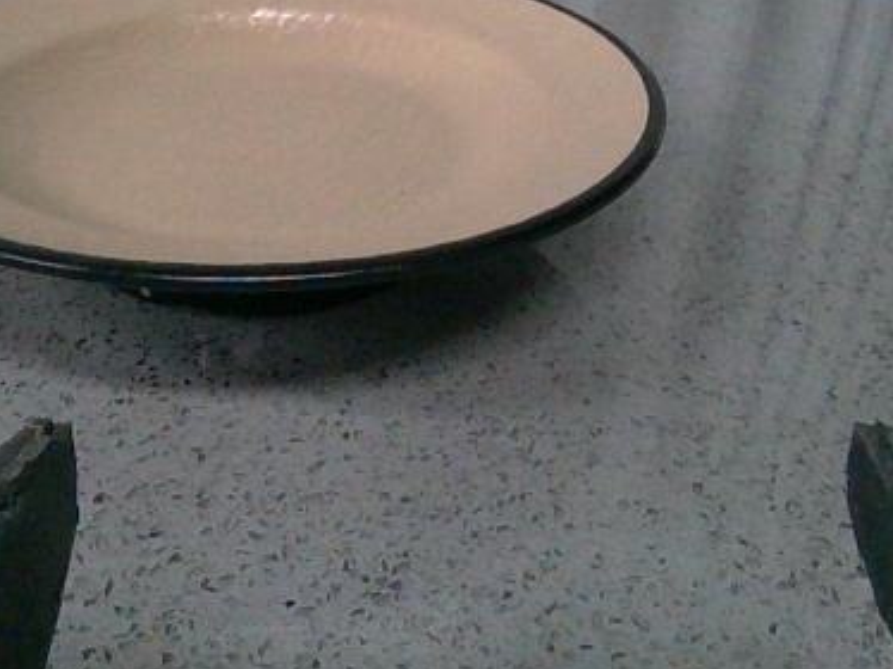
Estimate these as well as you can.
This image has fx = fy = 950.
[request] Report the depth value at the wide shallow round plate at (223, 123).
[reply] roughly 308 mm
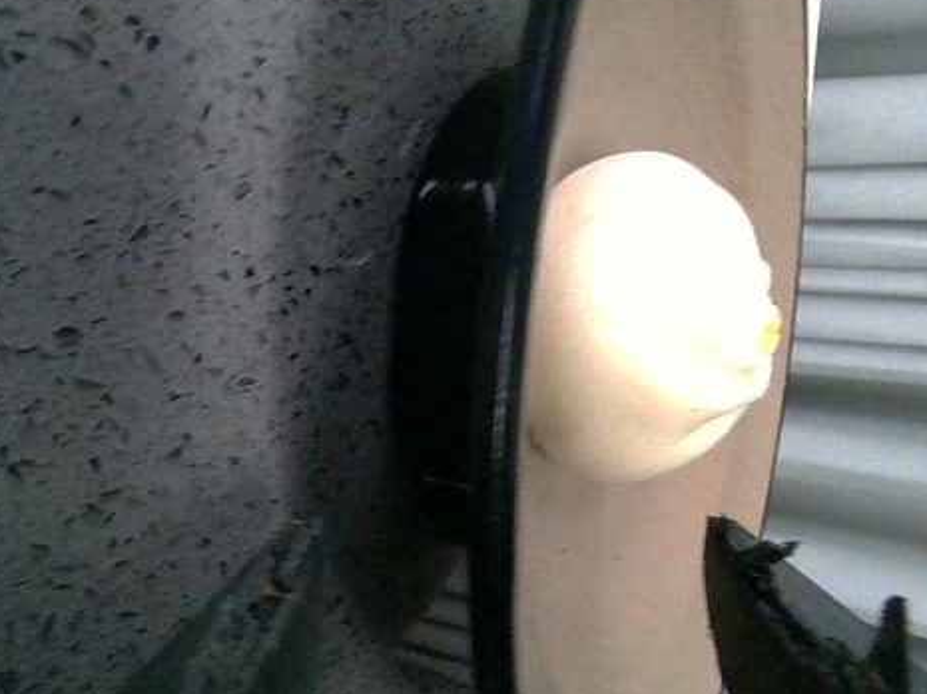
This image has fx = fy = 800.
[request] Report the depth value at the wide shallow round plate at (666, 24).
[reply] roughly 177 mm
